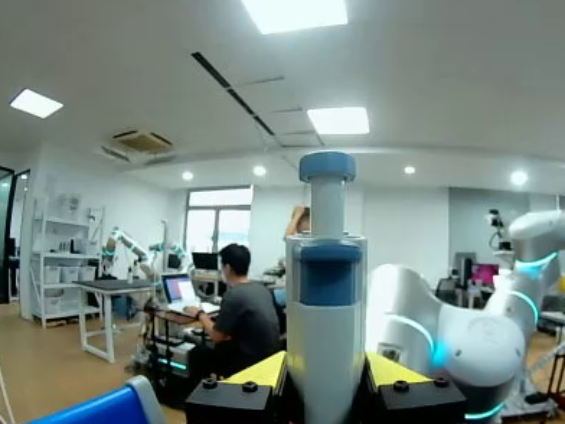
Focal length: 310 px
Of the point at column 421, row 23 and the point at column 219, row 166, the one in front from the camera's view is the point at column 421, row 23.
Seen from the camera, the point at column 127, row 124 lies at a depth of 3.33 m.
Measured from the camera, the point at column 130, row 186 is 5.24 m away.
